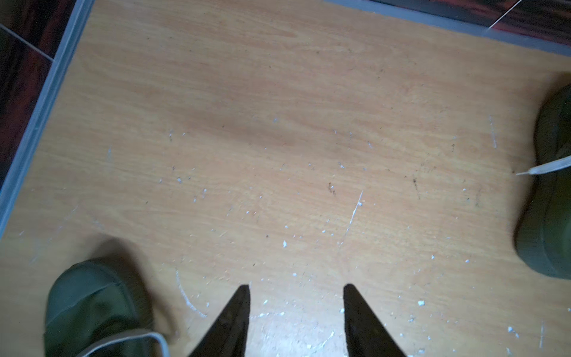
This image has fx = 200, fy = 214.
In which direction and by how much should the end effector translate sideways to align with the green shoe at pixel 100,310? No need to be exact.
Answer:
21 centimeters left
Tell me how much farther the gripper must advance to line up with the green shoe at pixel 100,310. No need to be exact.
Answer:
7 centimeters
